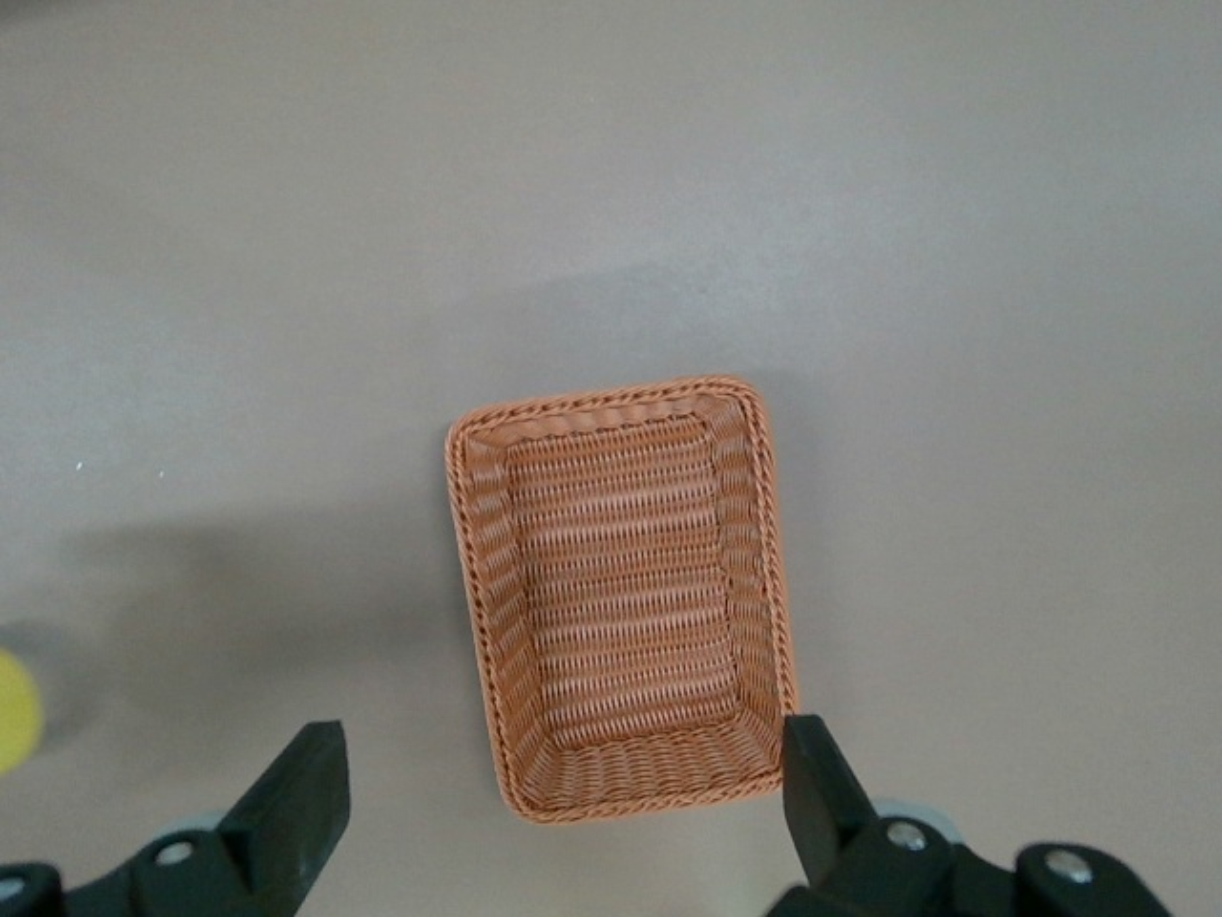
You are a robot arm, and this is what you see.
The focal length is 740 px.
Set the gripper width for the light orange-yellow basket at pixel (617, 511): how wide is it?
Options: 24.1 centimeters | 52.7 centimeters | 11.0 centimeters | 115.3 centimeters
24.1 centimeters
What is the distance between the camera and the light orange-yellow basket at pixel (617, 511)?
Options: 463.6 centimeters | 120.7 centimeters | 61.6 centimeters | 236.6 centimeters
61.6 centimeters
